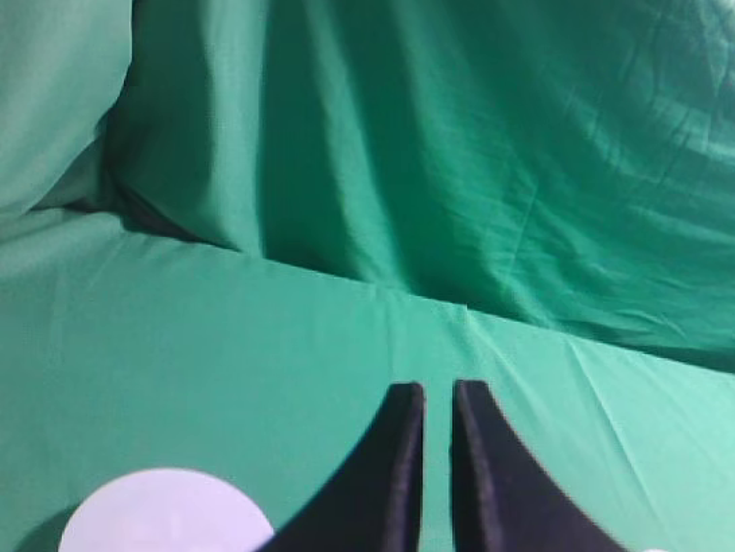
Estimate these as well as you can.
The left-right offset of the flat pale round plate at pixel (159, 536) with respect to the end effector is 15 centimeters left.
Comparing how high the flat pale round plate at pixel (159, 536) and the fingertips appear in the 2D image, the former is lower.
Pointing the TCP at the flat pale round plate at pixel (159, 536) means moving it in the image down.
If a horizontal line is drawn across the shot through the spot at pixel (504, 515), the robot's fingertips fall above it.
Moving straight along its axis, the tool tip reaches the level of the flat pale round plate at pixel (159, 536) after 19 centimeters.
